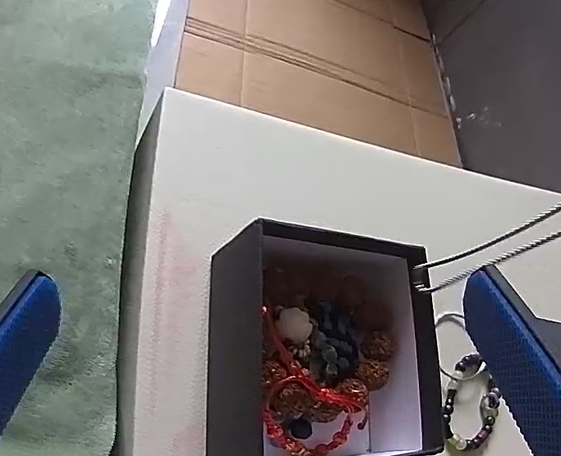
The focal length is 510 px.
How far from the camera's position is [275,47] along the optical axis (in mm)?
1026

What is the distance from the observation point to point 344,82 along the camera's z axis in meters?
1.084

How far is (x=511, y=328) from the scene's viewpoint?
9.3cm

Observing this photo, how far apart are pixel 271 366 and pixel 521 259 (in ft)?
0.909

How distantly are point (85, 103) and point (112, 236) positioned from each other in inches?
3.33

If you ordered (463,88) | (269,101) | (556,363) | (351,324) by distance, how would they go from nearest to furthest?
(556,363)
(351,324)
(269,101)
(463,88)

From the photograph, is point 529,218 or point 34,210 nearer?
point 34,210

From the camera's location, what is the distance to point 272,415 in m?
0.247

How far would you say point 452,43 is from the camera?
124.3 cm

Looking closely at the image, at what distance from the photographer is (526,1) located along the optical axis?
3.304 ft

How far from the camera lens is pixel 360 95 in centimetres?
109.2

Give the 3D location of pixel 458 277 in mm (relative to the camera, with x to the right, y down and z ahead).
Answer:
(134, 41, 367)

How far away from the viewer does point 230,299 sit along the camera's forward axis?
24.5 centimetres

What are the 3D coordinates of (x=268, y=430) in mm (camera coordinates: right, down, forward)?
(-5, 103, 240)

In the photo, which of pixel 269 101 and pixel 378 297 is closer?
pixel 378 297

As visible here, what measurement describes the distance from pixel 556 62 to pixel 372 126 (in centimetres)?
43.7

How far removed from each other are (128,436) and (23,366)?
0.156 meters

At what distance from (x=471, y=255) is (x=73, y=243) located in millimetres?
292

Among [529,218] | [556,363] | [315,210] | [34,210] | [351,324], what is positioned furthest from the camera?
[529,218]

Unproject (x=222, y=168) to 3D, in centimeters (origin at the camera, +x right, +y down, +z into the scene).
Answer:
(-3.6, -3.6, 30.6)

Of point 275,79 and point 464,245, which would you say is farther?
point 275,79

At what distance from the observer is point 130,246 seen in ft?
0.909

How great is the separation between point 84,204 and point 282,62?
2.739 ft
